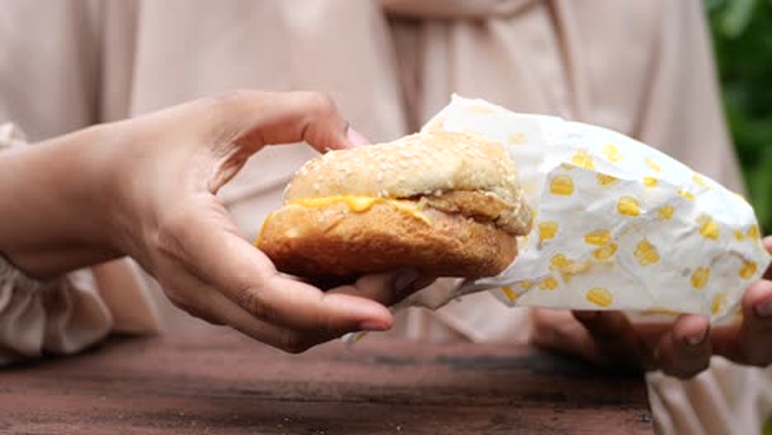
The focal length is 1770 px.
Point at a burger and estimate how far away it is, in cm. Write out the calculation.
Location: (400, 211)
Opposite edges: (261, 231), (522, 195)
Size in the image = sqrt((522 - 261)**2 + (231 - 195)**2) = 263 px
True size ~ 10.3 cm
Depth = focal length * true size / size in the image = 1770 * 10.3 / 263 = 69.3 cm
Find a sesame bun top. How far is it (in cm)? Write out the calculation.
Location: (409, 168)
Opposite edges: (292, 180), (512, 163)
Size in the image = sqrt((512 - 292)**2 + (180 - 163)**2) = 221 px
True size ~ 8.7 cm
Depth = focal length * true size / size in the image = 1770 * 8.7 / 221 = 69.7 cm
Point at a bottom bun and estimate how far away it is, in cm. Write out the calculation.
Location: (383, 241)
Opposite edges: (261, 238), (515, 247)
Size in the image = sqrt((515 - 261)**2 + (247 - 238)**2) = 254 px
True size ~ 9.8 cm
Depth = focal length * true size / size in the image = 1770 * 9.8 / 254 = 68.3 cm
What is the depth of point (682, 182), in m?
0.771
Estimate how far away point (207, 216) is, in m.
0.697
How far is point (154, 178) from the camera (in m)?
0.736
